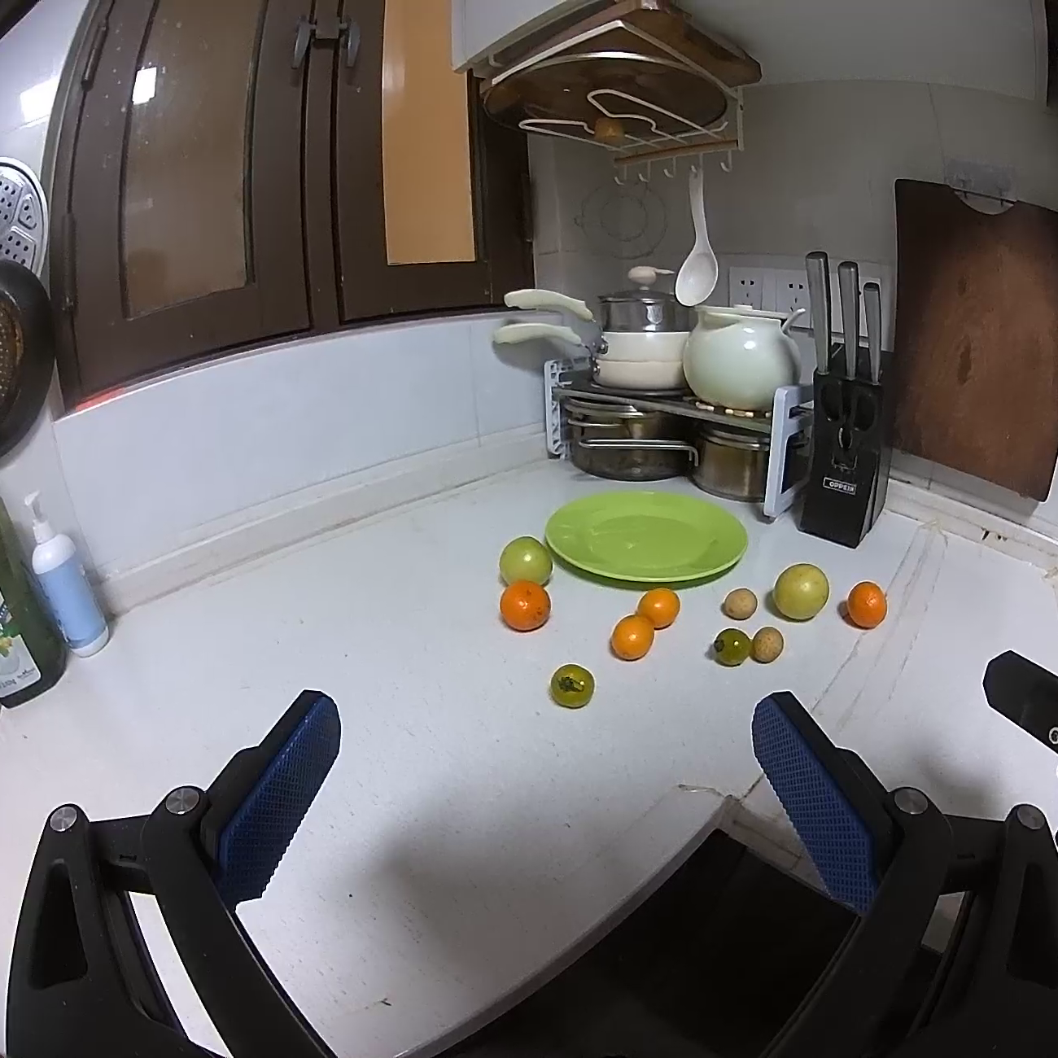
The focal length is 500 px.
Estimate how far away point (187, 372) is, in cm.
44.4
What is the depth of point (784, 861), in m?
0.224
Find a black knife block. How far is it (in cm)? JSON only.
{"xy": [852, 417], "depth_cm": 45.0}
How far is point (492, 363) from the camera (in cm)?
72.1
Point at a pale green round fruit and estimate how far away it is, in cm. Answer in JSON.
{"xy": [526, 560], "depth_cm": 45.0}
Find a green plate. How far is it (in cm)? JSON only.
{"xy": [644, 538], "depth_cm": 55.1}
